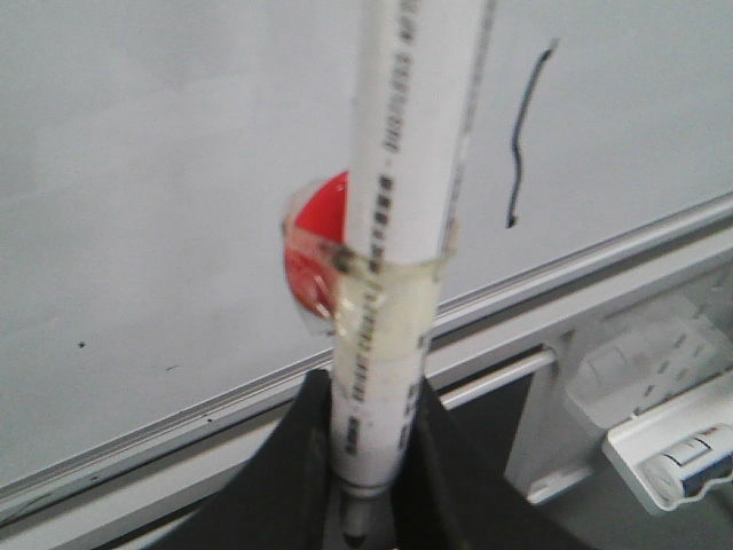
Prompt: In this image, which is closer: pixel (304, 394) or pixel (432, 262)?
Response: pixel (432, 262)

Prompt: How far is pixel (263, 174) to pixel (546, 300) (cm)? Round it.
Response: 21

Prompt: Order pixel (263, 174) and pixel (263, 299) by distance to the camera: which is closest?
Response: pixel (263, 174)

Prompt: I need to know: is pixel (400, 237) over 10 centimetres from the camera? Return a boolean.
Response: False

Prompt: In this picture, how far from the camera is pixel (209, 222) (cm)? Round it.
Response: 18

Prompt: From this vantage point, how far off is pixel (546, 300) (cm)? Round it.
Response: 33

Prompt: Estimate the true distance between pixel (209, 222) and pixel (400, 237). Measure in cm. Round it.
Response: 12

